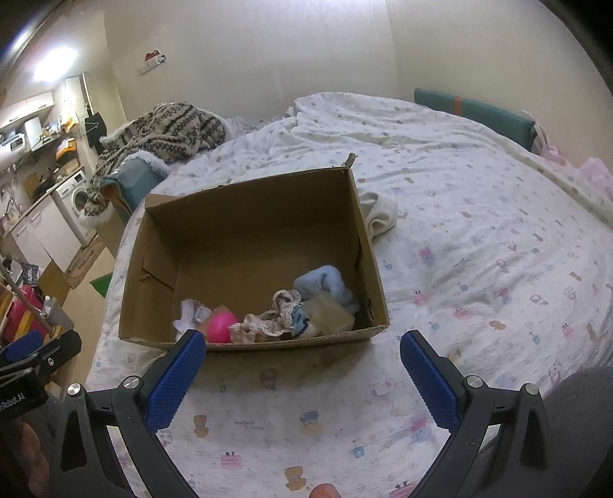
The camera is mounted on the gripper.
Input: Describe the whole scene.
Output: An open cardboard box with a few cloth-like items inside sits on a bed covered by a white printed sheet. Two dark gripper fingers with blue pads are in the foreground. On the left, a kitchen area with white cabinets and a washing machine can be seen.
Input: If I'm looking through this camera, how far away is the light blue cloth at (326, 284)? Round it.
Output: About 24 centimetres.
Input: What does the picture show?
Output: A gripper's two jaws reach over a bed with a printed sheet, where a cardboard box holds a few small, soft-looking items.
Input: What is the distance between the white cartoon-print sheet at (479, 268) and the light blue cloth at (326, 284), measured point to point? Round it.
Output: 23 centimetres
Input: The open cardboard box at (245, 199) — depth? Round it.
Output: Roughly 28 centimetres.
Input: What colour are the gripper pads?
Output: The gripper pads are blue.
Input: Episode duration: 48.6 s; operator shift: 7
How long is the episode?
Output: 48.6 s
